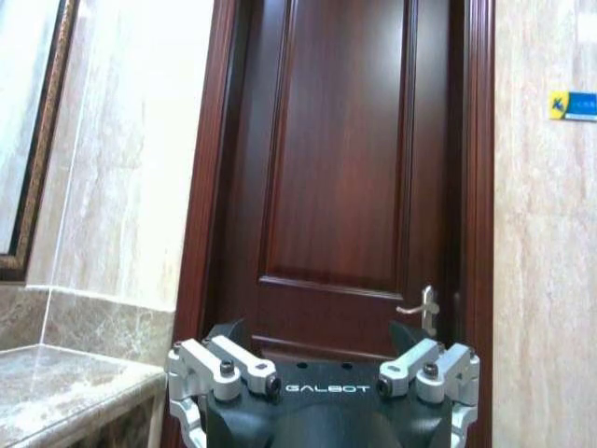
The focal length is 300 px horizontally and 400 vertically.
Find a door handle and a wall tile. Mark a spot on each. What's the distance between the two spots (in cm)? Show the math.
Door handle: at (427, 308), depth ~ 85.5 cm
Wall tile: at (86, 324), depth ~ 83.8 cm
Offset across the image ~ 95.5 cm
Depth offset = 85.5 - 83.8 = 1.7 cm
Distance = sqrt(offset across the image**2 + depth offset**2) = sqrt(95.5**2 + 1.7**2) = 95.5 cm
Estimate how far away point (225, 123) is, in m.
0.91
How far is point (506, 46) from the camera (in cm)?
90.0
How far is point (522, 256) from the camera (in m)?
0.81
